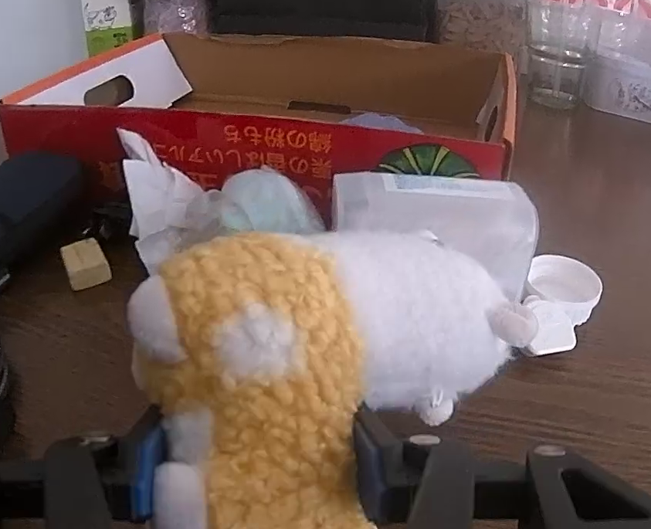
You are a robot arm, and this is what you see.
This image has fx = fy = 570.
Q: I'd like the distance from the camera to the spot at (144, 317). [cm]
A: 12.6 centimetres
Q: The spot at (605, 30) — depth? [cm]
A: 58.3 centimetres
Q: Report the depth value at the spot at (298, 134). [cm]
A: 28.8 centimetres
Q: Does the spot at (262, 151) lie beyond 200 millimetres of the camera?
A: yep
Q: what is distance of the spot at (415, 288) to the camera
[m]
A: 0.145 metres
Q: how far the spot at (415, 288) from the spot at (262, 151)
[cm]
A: 17.7 centimetres
